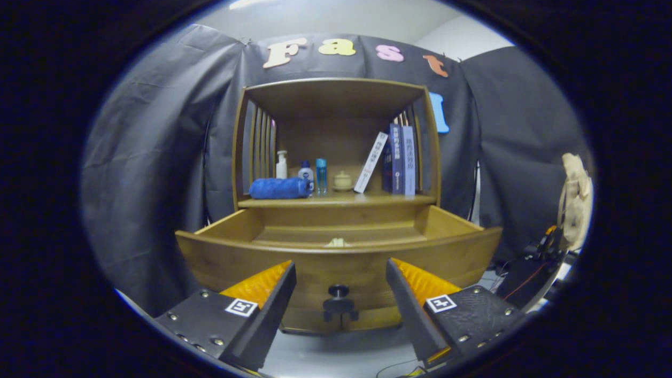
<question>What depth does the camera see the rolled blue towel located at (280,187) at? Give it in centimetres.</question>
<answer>It's roughly 46.8 centimetres from the lens.</answer>
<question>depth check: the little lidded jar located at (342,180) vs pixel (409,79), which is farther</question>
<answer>Pixel (409,79).</answer>
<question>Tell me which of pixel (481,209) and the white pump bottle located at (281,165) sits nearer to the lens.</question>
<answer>The white pump bottle located at (281,165), by the look of it.</answer>
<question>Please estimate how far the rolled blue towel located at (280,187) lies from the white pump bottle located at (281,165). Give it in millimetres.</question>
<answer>Roughly 235 millimetres in a straight line.</answer>
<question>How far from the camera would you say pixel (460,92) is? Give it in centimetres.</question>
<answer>Its depth is about 79.1 centimetres.</answer>
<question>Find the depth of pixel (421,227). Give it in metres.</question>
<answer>I'd say 0.463 metres.</answer>
